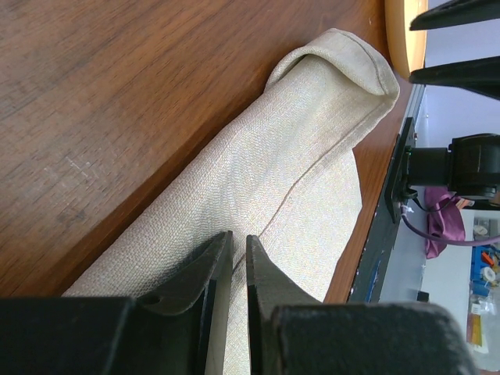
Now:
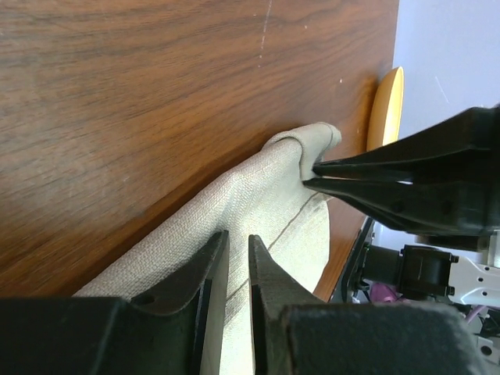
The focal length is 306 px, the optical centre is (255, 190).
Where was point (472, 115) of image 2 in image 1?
moved
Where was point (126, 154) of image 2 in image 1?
[26, 159]
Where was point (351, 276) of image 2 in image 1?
[394, 187]
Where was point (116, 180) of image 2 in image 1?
[26, 191]
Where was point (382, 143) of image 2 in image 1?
[404, 27]
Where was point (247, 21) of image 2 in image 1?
out of view
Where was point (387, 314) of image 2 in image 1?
on the gripper
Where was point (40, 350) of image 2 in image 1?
on the gripper
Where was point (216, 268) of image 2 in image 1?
on the gripper
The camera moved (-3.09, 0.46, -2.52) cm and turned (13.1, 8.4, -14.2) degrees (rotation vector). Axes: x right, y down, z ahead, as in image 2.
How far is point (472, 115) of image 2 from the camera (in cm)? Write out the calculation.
Same point in image 1: it moved, so can't triangulate
Depth ≈ 14.0 cm
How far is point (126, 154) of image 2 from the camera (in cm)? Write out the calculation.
Same point in image 1: (26, 159)
Lens distortion: small
Without the rotation = (26, 159) rotated by (-13.1, -8.4, 14.2) degrees = (-39, 162)
Parallax in x = -39 − 126 = -165 px
Pixels from centre = -39 − 255 = -294 px
Depth = (focal length × move right − pixels from centre × move ahead) ÷ parallax = (306 × (-3.09) − (-294) × (-2.52)) ÷ (-165) = (-945.54 − 740.88) ÷ (-165) = -1686.42 ÷ (-165) = 10.2 cm
